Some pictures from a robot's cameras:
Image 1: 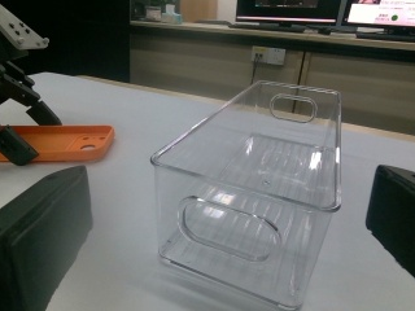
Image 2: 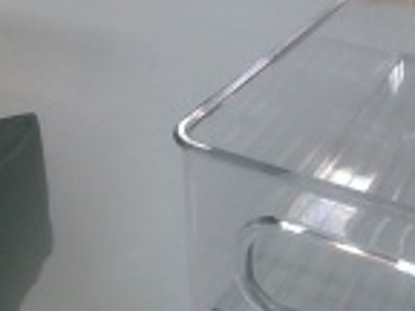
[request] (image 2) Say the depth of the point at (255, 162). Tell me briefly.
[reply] About 14.5 cm from the camera.
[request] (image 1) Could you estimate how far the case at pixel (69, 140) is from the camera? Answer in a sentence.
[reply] I'd estimate 33.8 cm.
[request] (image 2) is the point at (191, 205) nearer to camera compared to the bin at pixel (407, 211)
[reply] no
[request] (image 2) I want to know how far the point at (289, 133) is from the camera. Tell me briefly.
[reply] Roughly 22.7 cm from the viewpoint.
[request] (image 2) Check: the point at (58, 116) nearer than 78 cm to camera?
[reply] yes
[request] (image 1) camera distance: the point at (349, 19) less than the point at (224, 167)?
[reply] no
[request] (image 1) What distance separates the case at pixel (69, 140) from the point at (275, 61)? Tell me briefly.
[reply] 131.4 cm or so.
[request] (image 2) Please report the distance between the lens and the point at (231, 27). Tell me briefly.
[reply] Estimated at 41.4 cm.
